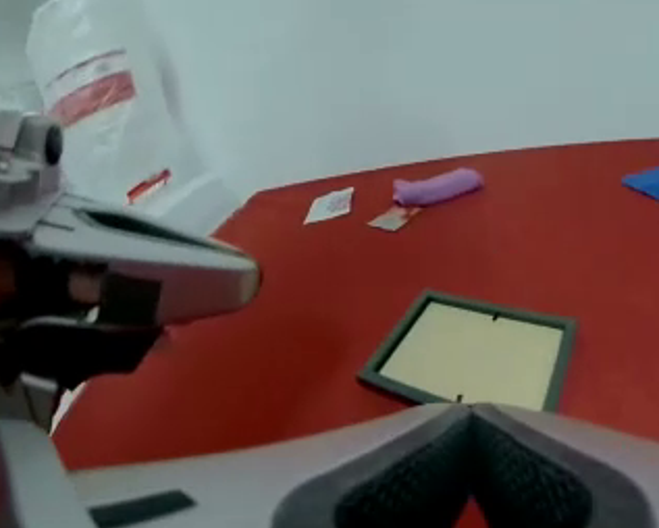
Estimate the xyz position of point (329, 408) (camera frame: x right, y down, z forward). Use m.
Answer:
(-0.005, 0.116, 0.254)

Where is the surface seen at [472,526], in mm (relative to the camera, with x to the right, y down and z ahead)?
(65, 153, 138)

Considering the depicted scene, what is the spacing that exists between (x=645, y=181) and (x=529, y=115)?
0.33 meters

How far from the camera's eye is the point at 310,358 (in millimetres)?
310

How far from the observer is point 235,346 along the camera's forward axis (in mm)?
371

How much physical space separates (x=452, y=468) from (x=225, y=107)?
34.82 inches

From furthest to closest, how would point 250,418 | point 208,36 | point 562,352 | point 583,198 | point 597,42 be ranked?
point 208,36
point 597,42
point 583,198
point 250,418
point 562,352

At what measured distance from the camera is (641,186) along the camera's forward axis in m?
0.31

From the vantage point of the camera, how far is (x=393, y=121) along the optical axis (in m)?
0.67

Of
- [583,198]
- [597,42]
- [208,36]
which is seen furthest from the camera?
[208,36]

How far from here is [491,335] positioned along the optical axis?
234 mm

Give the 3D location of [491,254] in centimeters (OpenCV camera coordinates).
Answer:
(18.4, -1.0, 32.9)

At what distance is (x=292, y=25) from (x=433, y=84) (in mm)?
342

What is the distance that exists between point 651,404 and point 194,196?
83.7 centimetres

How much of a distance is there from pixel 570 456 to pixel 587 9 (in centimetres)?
80.8

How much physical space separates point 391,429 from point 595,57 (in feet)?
2.63

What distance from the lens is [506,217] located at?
15.05 inches

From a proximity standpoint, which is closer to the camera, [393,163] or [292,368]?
[292,368]

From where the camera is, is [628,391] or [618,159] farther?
[618,159]

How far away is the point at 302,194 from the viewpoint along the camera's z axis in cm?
75.4

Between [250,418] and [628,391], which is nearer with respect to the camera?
[628,391]

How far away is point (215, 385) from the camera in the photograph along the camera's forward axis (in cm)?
33.1

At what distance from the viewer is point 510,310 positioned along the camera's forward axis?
24.1cm
